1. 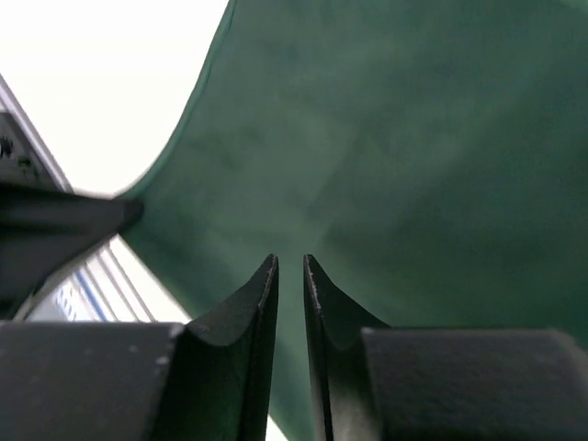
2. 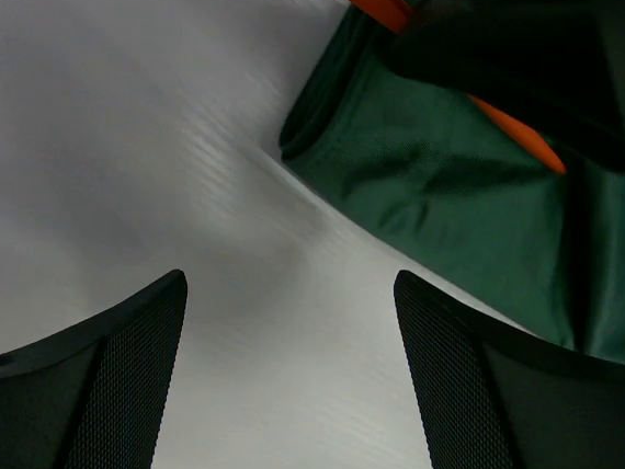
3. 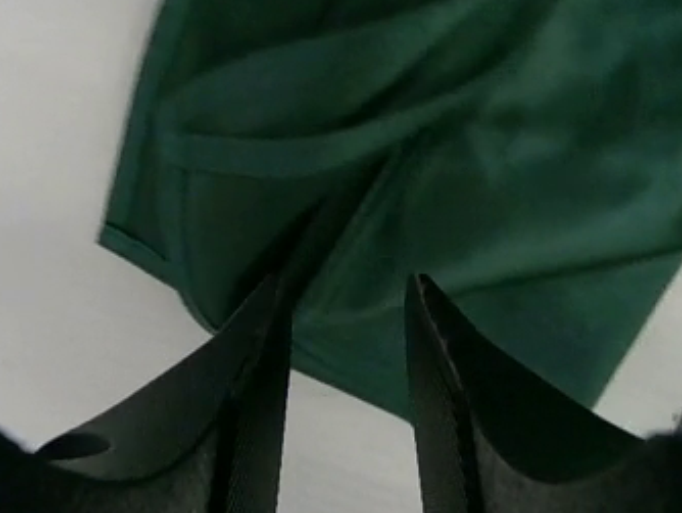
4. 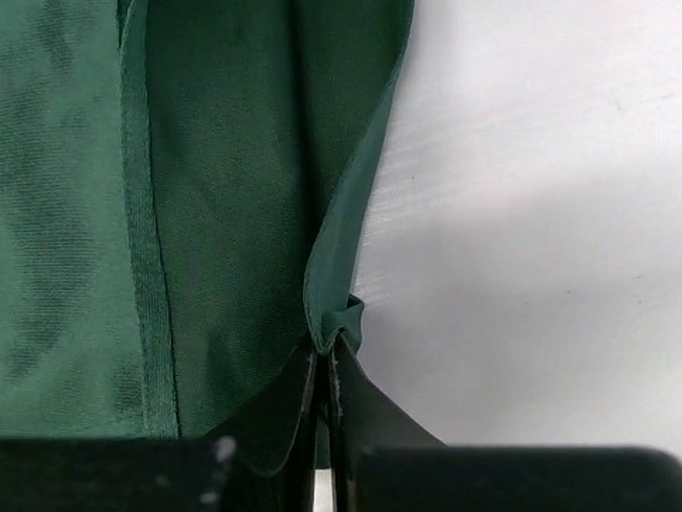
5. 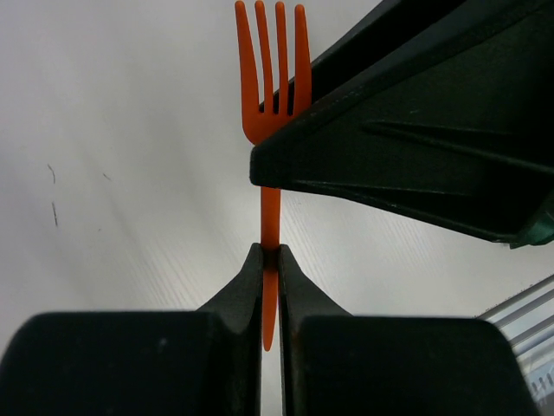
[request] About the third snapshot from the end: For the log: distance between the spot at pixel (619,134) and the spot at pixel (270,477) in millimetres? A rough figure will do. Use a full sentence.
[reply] The spot at pixel (619,134) and the spot at pixel (270,477) are 133 mm apart.
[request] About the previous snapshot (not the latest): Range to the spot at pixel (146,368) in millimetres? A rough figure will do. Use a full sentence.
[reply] The distance from the camera to the spot at pixel (146,368) comes out to 160 mm.
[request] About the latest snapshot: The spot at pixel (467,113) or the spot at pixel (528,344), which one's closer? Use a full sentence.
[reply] Comparing how far the spot at pixel (528,344) and the spot at pixel (467,113) are from the camera, the nearer is the spot at pixel (467,113).
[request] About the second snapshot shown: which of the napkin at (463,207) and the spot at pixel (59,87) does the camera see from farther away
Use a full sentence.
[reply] Of the napkin at (463,207) and the spot at pixel (59,87), the one farther from the camera is the napkin at (463,207).
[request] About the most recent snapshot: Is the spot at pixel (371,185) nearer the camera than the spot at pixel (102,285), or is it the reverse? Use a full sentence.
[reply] Between the spot at pixel (102,285) and the spot at pixel (371,185), the nearer to the camera turns out to be the spot at pixel (371,185).
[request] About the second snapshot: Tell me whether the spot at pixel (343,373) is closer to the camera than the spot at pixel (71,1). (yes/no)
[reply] No
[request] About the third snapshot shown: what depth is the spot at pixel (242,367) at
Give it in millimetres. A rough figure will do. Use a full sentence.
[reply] The z-distance from the camera to the spot at pixel (242,367) is 101 mm.
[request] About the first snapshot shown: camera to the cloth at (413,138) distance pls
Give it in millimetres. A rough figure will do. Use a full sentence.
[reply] The photo places the cloth at (413,138) at a depth of 151 mm.
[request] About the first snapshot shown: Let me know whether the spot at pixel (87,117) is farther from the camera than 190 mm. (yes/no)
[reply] Yes
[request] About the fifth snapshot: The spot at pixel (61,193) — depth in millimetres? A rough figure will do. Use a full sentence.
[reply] Seen from the camera, the spot at pixel (61,193) lies at a depth of 345 mm.
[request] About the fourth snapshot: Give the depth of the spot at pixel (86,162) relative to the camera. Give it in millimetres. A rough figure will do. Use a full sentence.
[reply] The spot at pixel (86,162) is at a depth of 177 mm.
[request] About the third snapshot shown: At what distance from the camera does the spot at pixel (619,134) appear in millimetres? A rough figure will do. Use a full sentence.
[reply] The scene depth at the spot at pixel (619,134) is 201 mm.
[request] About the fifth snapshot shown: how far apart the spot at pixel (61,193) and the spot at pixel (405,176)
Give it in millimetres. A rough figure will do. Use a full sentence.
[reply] The segment joining the spot at pixel (61,193) and the spot at pixel (405,176) has a length of 356 mm.
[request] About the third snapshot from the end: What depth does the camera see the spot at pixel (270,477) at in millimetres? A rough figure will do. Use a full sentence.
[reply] Looking through the camera, the spot at pixel (270,477) is about 115 mm away.
